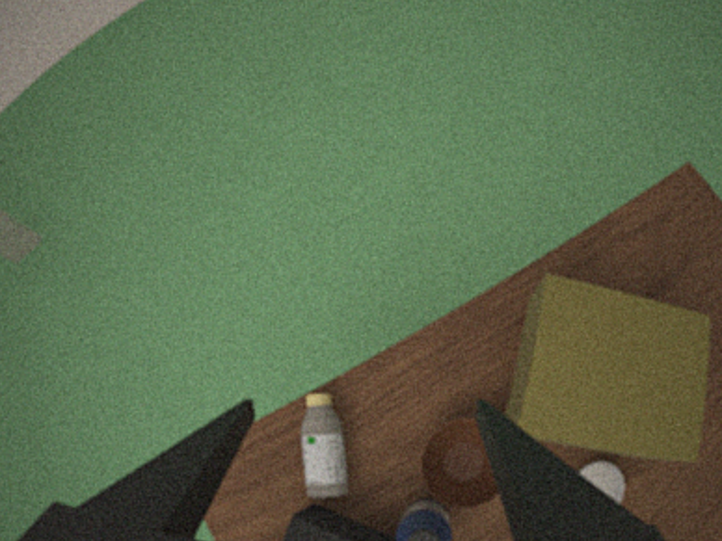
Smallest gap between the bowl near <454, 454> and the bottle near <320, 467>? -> 88 mm.
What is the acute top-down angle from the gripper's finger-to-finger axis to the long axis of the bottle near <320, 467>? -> 84°.
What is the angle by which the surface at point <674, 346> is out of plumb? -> 90°.
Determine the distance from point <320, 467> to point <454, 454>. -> 158 mm.
